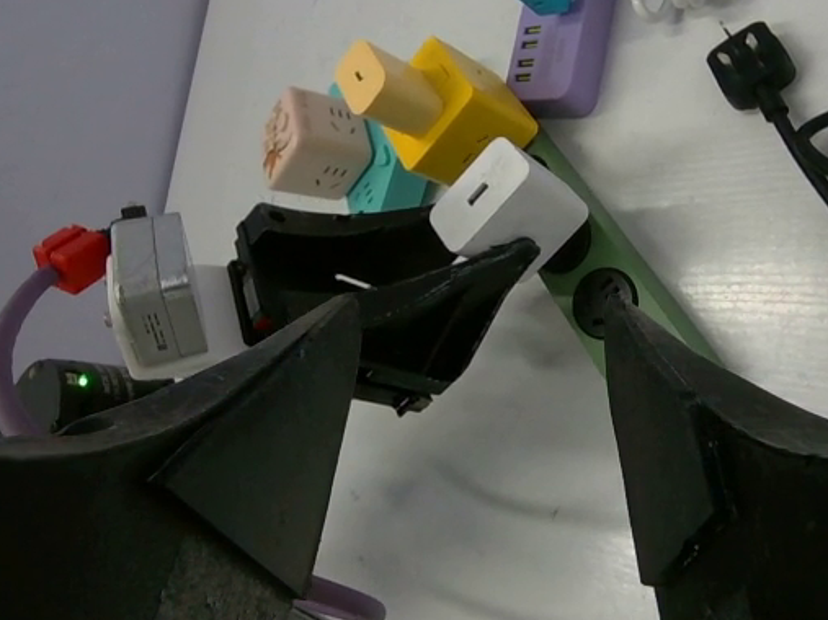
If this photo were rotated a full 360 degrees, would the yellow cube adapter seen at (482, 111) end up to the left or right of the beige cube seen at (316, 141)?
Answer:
Right
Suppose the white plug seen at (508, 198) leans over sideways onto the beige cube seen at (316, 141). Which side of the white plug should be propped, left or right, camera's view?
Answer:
Left
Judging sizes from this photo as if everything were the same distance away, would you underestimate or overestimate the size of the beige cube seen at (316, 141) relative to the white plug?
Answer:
Underestimate
